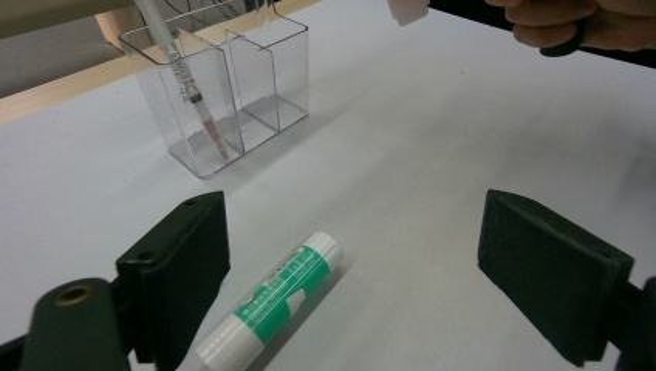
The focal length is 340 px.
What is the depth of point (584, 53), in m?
0.44
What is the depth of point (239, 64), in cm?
23.8
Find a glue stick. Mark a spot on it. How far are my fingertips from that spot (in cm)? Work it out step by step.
Where the fingertips would meet: pixel (356, 208), depth ≈ 11.4 cm
Glue stick: pixel (246, 330), depth ≈ 17.0 cm
Ahead = object depth - fingertip depth = 17.0 - 11.4 = 5.6 cm
Right of the fingertips ≈ -5.1 cm
Down from the fingertips ≈ 6.6 cm
Distance = √(ahead² + right² + down²) = √(5.6² + (-5.1)² + 6.6²) = 10.0 cm
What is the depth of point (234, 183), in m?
0.27
